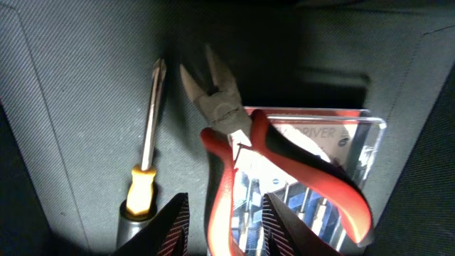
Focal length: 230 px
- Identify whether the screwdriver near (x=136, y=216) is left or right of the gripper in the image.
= left
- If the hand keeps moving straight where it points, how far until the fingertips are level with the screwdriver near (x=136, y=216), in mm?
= 12
